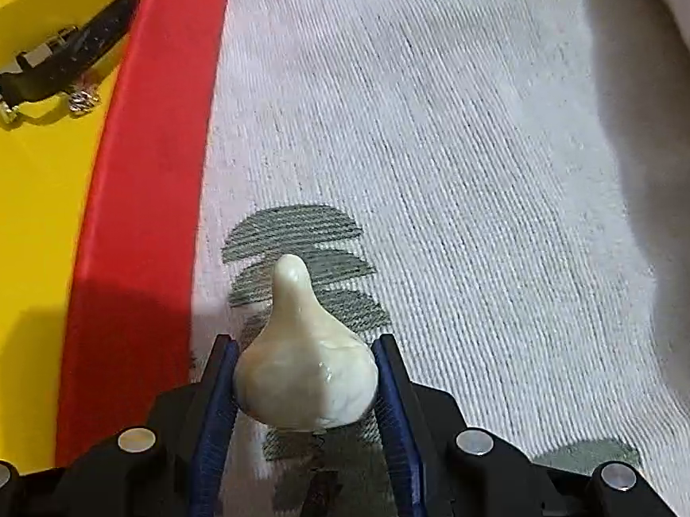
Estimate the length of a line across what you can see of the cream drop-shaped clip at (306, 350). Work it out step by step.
Physical span ≈ 2.8 cm
Endpoints: (259, 333), (378, 377)
Span in the image = sqrt((378 - 259)^2 + (377 - 333)^2) = 127 px
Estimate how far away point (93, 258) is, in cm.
11.7
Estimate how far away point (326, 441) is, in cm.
13.5
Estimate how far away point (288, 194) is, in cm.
17.1
